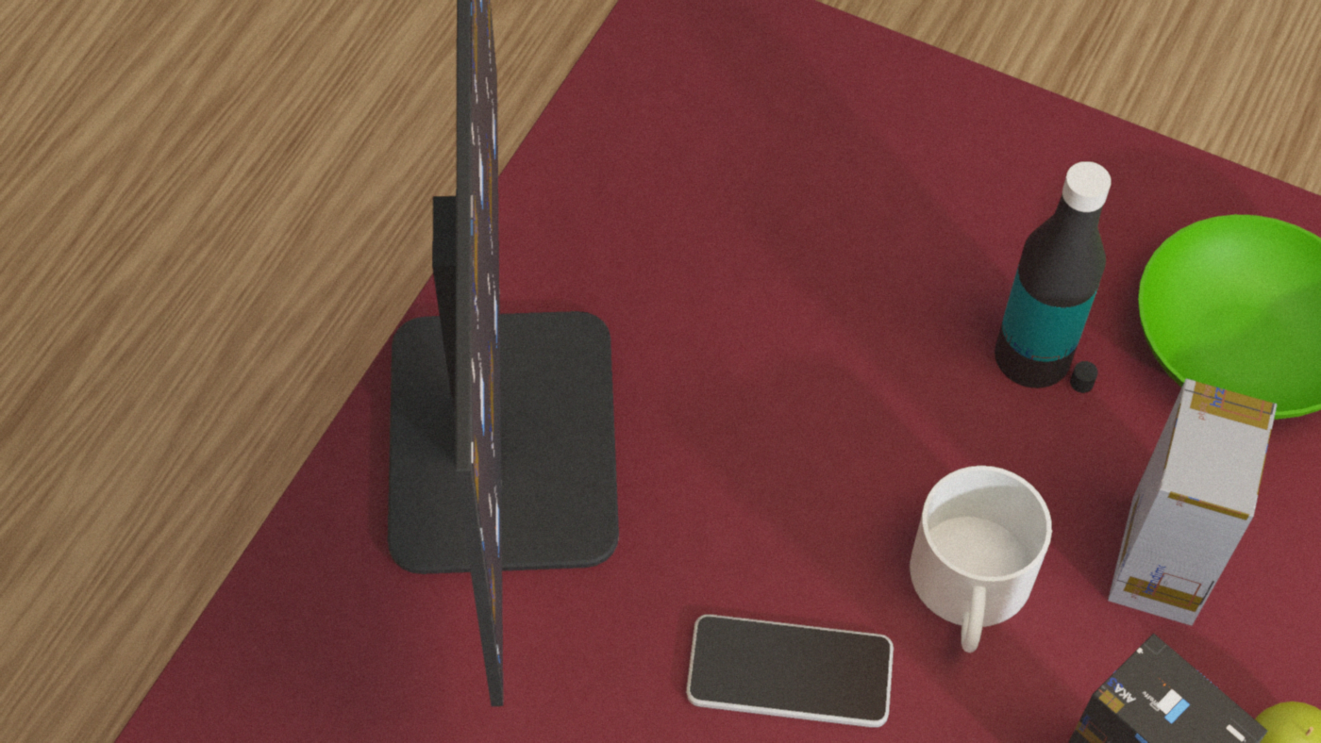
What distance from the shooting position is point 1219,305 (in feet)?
5.395

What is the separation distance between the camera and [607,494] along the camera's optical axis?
5.066 feet

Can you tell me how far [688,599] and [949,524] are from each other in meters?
0.203

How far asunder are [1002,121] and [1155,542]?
0.460 m

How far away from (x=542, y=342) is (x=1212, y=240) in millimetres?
535

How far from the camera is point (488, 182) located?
1.382m

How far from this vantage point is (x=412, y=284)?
251.6cm

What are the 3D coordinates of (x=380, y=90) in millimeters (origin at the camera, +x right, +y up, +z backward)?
(-360, 362, -2670)

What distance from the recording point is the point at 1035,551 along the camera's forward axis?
1.501 m

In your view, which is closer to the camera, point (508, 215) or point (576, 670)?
point (576, 670)

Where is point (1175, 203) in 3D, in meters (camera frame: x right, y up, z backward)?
(0.421, 0.138, -1.700)

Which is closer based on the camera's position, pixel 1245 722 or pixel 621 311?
pixel 1245 722

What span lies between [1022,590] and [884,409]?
19.6 centimetres

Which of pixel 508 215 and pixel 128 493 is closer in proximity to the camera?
pixel 508 215

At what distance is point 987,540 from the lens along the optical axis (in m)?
1.535

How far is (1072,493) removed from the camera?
1560 mm

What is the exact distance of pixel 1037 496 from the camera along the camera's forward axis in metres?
1.471
